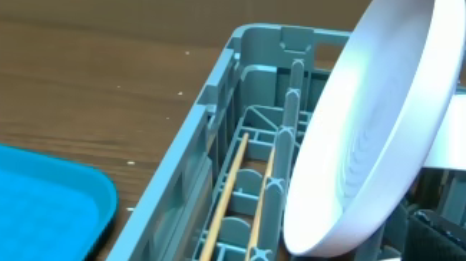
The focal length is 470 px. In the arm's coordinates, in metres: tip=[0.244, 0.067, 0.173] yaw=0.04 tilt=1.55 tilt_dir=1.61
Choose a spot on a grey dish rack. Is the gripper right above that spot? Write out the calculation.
Grey dish rack: pixel (265, 81)
Going straight down, the gripper lands: below the image
Gap right in the image ~ 0.081 m
Gap up in the image ~ 0.329 m
Image right, in the arm's axes = (cos(yaw), sin(yaw)) = (cos(0.04), sin(0.04)) = (0.999, 0.040)
Image up, in the arm's axes = (-sin(yaw), cos(yaw)) = (-0.040, 0.999)
Move = gap right * image right + gap up * image up = 0.081 * (0.999, 0.040) + 0.329 * (-0.040, 0.999) = (0.068, 0.332) m
Target = tip + move = (0.244, 0.067) + (0.068, 0.332) = (0.312, 0.399) m
Distance to move = sqrt(0.068**2 + 0.332**2) = 0.339 m
Lined up (within 0.02 m)? 0.339 >= 0.02, so no
